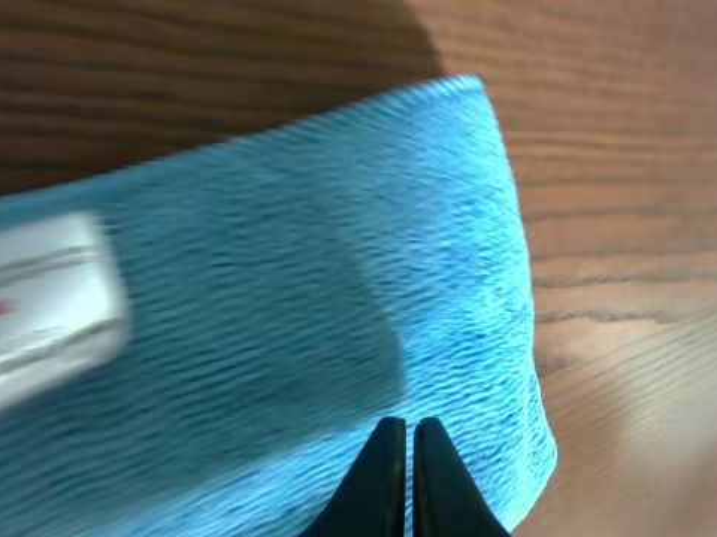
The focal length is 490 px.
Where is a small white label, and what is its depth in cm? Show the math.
Location: (30, 281)
Edge pixels: (14, 229), (57, 382)
Apparent size = sqrt((57 - 14)^2 + (382 - 229)^2) = 159 px
Physical size ≈ 2.5 cm
Depth = focal length * physical size / apparent size = 490 * 2.5 / 159 = 7.7 cm
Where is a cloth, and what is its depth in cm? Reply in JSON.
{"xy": [318, 245], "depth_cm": 9.2}
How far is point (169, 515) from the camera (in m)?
0.08
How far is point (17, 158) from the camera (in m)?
0.09
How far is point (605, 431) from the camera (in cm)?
22.3
